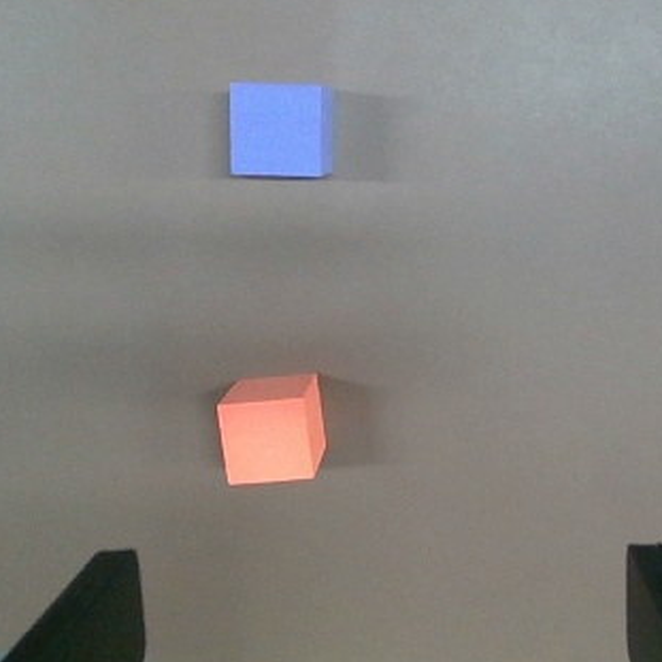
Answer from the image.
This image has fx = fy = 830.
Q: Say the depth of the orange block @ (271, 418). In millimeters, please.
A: 577 millimeters
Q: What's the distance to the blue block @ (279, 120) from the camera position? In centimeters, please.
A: 53.9 centimeters
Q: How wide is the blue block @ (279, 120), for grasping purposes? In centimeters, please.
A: 6.7 centimeters
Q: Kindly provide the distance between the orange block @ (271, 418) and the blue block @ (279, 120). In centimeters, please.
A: 20.6 centimeters
